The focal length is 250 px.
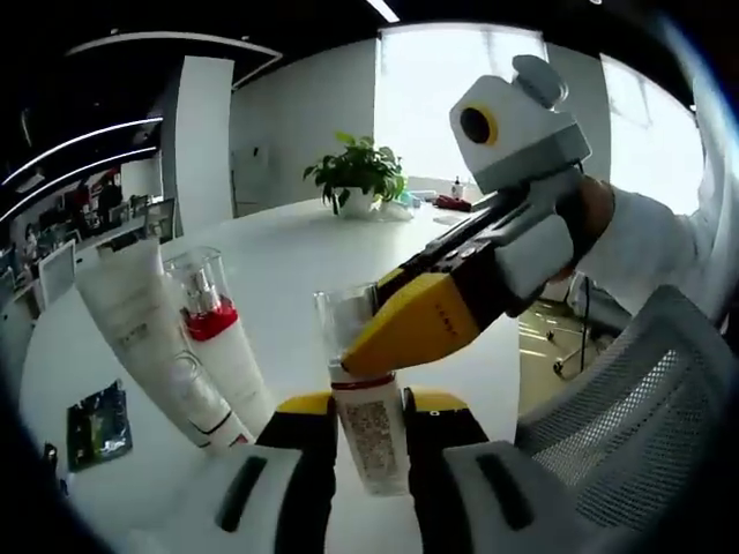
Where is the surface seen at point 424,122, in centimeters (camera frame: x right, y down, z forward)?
(48.9, -149.5, 198.6)

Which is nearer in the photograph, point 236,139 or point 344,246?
point 344,246

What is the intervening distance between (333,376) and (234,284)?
0.43 meters

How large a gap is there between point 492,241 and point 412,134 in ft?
8.07

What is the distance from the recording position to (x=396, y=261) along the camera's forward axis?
0.55 m

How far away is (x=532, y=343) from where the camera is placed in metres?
1.35

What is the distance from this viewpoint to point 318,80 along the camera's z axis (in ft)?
6.94

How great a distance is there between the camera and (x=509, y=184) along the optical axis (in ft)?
0.39

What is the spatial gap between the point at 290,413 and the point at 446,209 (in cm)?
131.9

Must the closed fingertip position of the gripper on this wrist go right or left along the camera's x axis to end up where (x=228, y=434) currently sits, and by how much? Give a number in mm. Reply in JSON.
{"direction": "left", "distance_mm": 89}

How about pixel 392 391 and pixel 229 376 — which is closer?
pixel 392 391

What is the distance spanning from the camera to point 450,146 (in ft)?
6.48

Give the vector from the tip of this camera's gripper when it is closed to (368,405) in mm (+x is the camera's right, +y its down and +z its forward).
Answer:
(1, 1, -36)

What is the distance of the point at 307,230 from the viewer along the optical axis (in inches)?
30.81

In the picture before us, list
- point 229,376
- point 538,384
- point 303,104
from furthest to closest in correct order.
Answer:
point 303,104
point 538,384
point 229,376

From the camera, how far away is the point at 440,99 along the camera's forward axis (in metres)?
1.81

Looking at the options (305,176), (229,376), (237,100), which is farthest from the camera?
(237,100)

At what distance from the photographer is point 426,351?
7.8cm

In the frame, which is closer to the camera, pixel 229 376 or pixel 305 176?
pixel 229 376

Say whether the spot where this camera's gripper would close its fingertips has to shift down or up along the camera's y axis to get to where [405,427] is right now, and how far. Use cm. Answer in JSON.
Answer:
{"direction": "down", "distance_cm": 1.8}

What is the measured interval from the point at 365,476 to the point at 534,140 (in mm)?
186

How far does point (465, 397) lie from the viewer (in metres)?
0.22

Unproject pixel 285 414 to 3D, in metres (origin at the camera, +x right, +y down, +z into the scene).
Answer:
(-0.035, 0.054, 0.080)

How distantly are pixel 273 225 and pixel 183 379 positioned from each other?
0.86 meters

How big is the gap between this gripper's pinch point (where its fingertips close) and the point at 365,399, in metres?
0.04

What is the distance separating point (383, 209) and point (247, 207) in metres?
3.01

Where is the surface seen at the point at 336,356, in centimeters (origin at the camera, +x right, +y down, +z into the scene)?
(-1.5, 3.1, 9.1)
